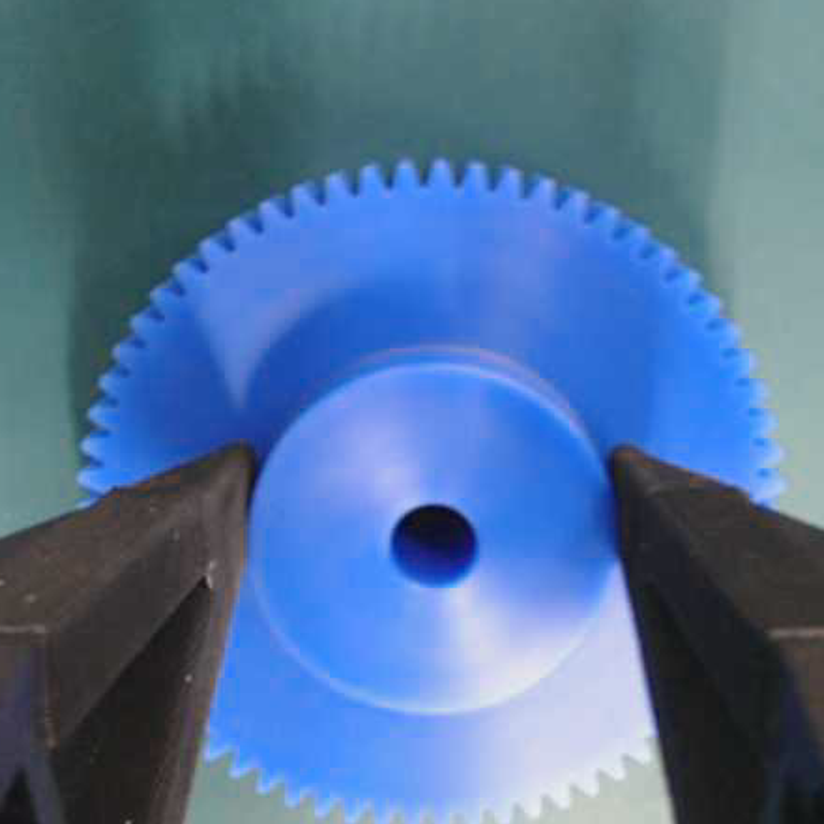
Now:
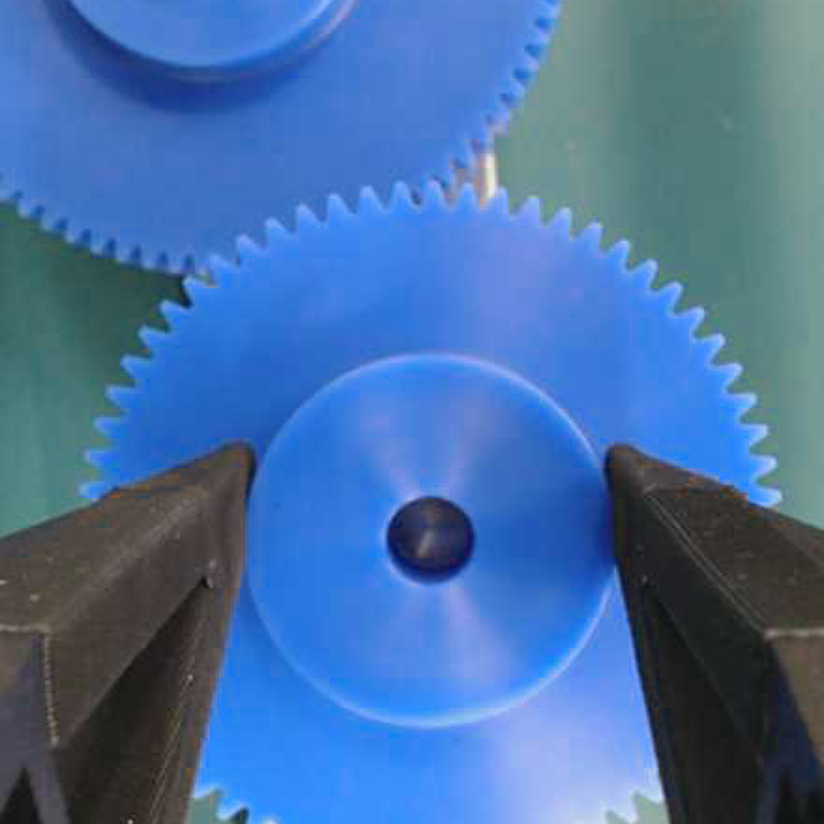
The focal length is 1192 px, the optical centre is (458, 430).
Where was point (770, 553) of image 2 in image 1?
on the gripper
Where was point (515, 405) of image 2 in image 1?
moved
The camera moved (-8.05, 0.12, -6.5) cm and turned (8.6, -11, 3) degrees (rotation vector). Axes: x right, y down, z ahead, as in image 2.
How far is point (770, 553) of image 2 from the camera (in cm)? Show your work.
In image 1: it moves with the camera, so can't triangulate
Depth by eye ≈ 11.1 cm
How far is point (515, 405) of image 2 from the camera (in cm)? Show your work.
In image 1: it moved, so can't triangulate
Depth by eye ≈ 15.6 cm
